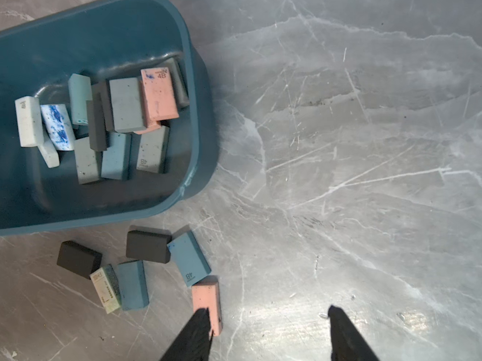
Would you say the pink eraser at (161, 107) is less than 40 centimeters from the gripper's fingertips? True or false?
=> True
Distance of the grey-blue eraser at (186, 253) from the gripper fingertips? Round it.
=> 16 centimeters
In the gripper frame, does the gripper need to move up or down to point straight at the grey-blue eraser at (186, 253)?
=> Down
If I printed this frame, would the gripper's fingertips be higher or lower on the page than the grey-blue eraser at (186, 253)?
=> Lower
